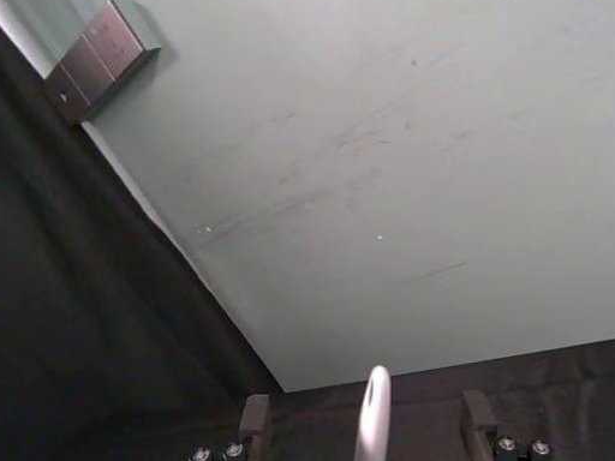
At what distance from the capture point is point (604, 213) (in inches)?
23.60

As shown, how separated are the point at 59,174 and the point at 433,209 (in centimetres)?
68.8

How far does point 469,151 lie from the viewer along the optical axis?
0.64 m

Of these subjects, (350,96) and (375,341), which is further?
(375,341)

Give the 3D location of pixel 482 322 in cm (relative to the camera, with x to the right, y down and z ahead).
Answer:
(28.8, 15.1, 76.2)

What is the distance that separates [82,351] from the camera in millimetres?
913

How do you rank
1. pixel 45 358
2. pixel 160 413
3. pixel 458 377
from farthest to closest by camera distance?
pixel 45 358 > pixel 160 413 > pixel 458 377

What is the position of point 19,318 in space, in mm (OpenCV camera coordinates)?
(-511, 158, 864)

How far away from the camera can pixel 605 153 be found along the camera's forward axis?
0.57m

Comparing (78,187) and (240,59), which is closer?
(240,59)

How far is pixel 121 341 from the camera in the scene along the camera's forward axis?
948 mm

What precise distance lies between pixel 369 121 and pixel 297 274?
334 mm

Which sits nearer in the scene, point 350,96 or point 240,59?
point 350,96

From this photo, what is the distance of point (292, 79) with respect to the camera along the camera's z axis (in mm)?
707

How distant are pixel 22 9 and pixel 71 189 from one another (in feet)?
1.07

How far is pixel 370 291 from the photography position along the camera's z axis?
83.2cm

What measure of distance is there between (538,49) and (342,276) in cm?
47.2

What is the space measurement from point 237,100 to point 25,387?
0.63 m

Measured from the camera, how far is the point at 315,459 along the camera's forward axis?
427 millimetres

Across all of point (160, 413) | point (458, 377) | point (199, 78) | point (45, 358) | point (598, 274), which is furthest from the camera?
point (45, 358)

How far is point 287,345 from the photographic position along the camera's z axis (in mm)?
999

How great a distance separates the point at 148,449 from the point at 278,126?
0.50 meters

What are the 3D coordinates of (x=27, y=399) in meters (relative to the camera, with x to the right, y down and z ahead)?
(-0.495, 0.299, 0.856)
